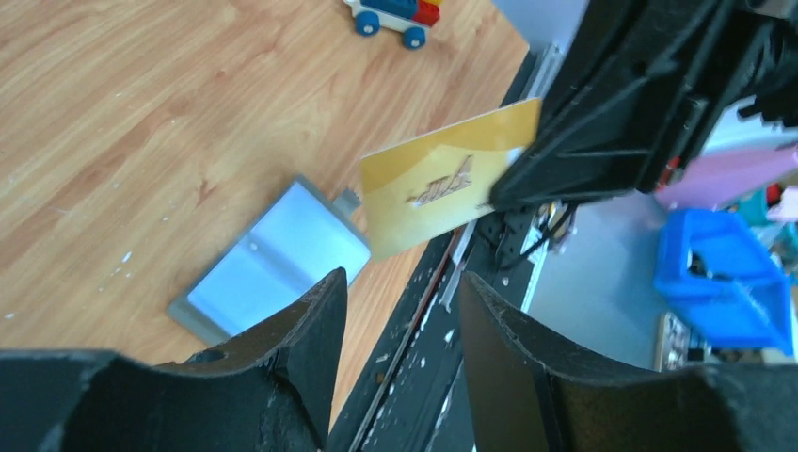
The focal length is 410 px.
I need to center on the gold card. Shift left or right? right
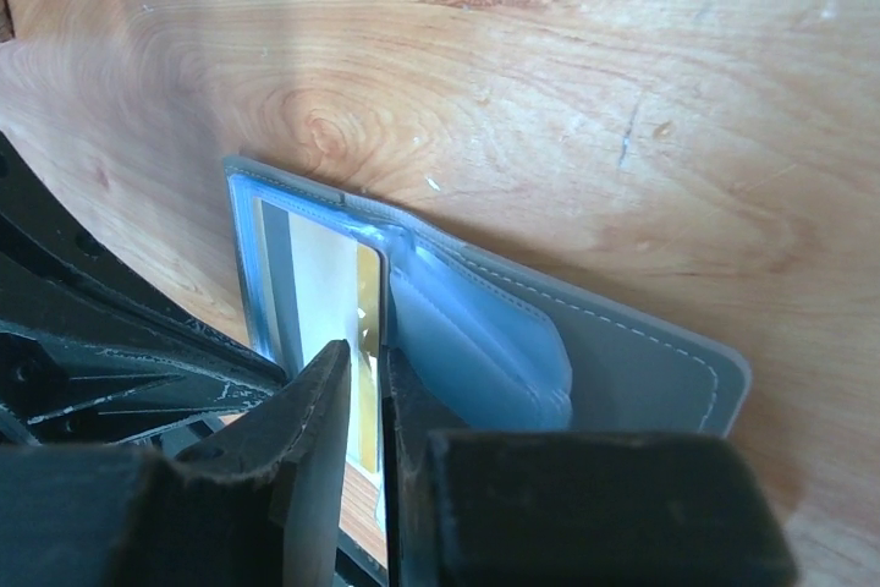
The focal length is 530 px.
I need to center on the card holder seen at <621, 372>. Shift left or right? right
